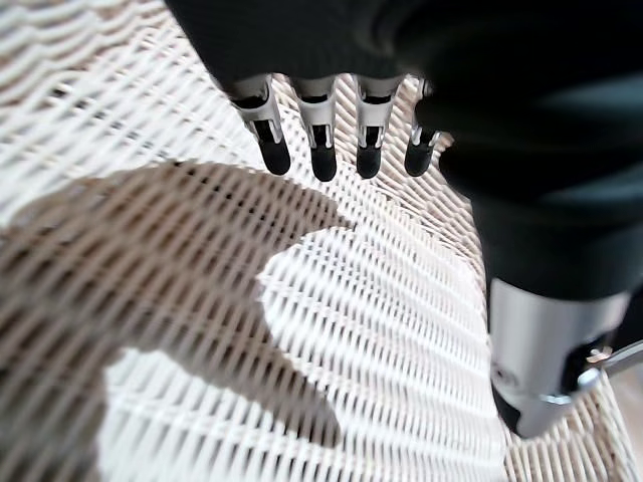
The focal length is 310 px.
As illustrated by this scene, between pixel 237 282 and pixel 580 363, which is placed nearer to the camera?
pixel 580 363

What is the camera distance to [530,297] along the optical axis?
0.198 ft

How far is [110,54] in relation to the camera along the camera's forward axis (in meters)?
0.124

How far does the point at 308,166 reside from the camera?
18.3 centimetres

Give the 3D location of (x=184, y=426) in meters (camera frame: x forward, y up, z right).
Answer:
(0.092, -0.049, -0.042)

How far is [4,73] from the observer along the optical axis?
0.094 m

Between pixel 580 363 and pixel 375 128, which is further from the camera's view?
pixel 375 128

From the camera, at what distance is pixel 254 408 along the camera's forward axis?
10.7 centimetres

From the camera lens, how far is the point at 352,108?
7.74 inches

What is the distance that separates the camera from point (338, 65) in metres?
0.068

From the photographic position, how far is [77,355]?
0.083 m

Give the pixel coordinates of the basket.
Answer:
(352, 331)

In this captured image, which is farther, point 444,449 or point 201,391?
point 444,449

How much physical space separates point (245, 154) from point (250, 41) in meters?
0.090

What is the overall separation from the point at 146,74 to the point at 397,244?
159 mm

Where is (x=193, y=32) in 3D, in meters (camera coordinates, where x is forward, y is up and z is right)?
(0.067, 0.048, -0.029)

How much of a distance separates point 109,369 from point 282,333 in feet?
0.186

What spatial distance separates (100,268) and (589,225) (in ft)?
0.385
